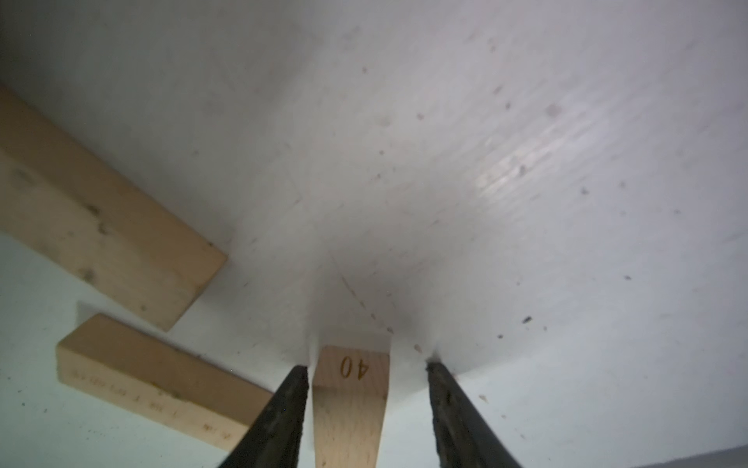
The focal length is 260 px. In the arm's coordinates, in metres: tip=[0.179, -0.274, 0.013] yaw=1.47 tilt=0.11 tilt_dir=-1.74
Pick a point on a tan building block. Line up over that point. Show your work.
Tan building block: pixel (350, 405)
Where the gripper would land: (371, 378)
Error right in the image ≈ -0.005 m
Error up in the image ≈ 0.002 m
Image right, in the arm's axes = (cos(yaw), sin(yaw)) = (cos(1.47), sin(1.47)) = (0.101, 0.995)
Image up, in the arm's axes = (-sin(yaw), cos(yaw)) = (-0.995, 0.101)
Move = error right × image right + error up × image up = -0.005 × (0.101, 0.995) + 0.002 × (-0.995, 0.101) = (-0.002, -0.005) m
New position = tip + move = (0.179, -0.274) + (-0.002, -0.005) = (0.177, -0.279) m
Length of the move = √((-0.002)² + (-0.005)²) = 0.005 m
Lined up before the move (within 0.02 m)? 0.005 < 0.02, so yes
